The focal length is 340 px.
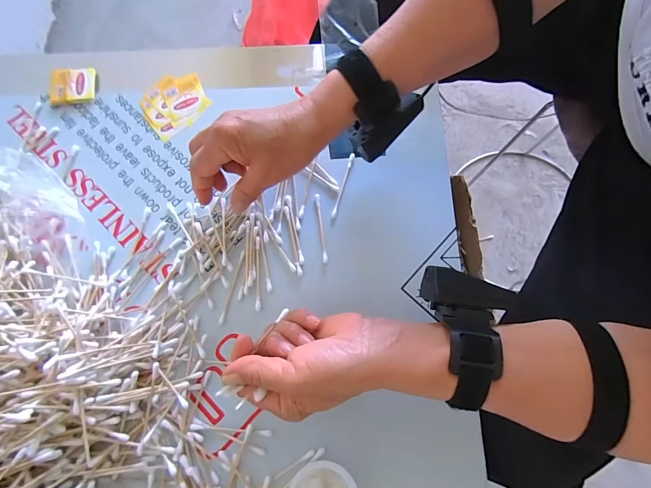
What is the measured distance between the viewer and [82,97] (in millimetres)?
378

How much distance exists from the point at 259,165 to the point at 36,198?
0.744 ft

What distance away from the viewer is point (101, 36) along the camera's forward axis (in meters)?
1.029

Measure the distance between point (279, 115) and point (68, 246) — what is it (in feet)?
0.825

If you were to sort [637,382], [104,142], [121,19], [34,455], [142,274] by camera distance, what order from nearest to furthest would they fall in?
[637,382], [34,455], [142,274], [104,142], [121,19]

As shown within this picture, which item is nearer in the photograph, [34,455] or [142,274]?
[34,455]

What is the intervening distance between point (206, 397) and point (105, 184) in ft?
0.794

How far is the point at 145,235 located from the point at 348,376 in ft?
0.816

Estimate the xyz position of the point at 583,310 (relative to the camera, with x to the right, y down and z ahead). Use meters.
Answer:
(0.269, 0.069, 0.356)

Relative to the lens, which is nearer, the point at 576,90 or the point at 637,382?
the point at 637,382

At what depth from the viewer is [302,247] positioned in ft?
1.108

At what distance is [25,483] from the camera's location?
0.819ft

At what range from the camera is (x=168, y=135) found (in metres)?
0.372

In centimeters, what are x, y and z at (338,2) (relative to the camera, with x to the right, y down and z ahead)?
(1.5, -27.3, 38.6)

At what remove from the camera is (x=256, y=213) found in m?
0.347

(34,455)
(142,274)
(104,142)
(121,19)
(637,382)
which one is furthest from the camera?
(121,19)

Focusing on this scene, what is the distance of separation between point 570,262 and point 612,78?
21.4cm

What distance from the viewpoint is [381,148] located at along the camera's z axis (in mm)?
325

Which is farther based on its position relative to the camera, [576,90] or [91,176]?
[576,90]

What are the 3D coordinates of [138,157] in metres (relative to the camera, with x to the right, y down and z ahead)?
(-0.201, -0.093, 0.367)

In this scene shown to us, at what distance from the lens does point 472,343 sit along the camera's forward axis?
0.781ft

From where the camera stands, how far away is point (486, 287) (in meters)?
0.272

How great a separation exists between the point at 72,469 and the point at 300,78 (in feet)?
1.387
